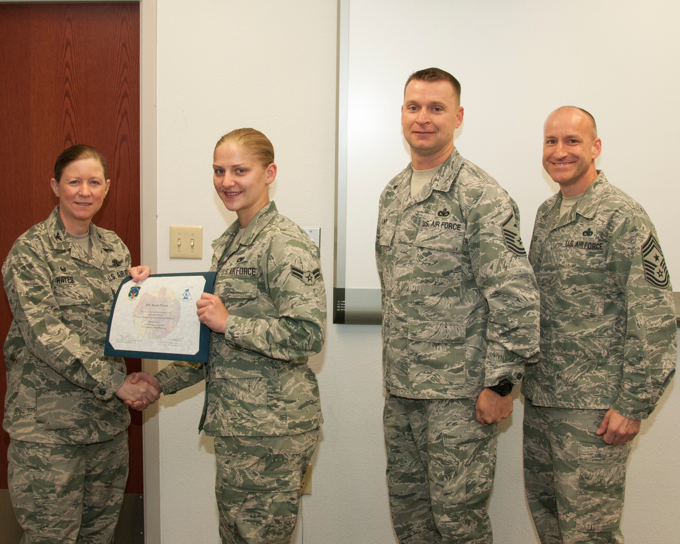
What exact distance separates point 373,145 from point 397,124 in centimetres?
13

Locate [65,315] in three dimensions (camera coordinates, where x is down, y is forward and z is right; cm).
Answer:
(14, 165, -89)

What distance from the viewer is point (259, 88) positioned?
2.10 m

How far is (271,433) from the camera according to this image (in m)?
1.31

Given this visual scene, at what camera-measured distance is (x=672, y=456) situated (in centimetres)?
206

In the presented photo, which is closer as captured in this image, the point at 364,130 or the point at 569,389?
the point at 569,389

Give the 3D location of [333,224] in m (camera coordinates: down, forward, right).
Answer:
(-0.20, 2.12, -0.03)

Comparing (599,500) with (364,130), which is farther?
(364,130)

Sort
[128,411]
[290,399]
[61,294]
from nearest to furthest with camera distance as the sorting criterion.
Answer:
[290,399]
[61,294]
[128,411]

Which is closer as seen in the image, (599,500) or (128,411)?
(599,500)

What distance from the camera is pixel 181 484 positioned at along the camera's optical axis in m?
2.18

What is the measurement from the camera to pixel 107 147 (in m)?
2.22

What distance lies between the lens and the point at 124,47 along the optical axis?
7.23ft

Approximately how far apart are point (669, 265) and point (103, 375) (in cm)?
215

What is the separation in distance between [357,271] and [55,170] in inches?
45.2

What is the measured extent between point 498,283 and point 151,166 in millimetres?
1503

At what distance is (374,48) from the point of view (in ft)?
6.68

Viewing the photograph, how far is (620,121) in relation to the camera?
6.69 feet

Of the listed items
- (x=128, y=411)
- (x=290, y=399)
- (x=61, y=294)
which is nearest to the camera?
(x=290, y=399)

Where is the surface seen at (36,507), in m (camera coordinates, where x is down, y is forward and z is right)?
(0.73, 1.58, -0.94)

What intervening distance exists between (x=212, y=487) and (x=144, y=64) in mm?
1800

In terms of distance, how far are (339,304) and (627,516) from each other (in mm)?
1468

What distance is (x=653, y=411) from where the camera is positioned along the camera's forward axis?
6.64 ft
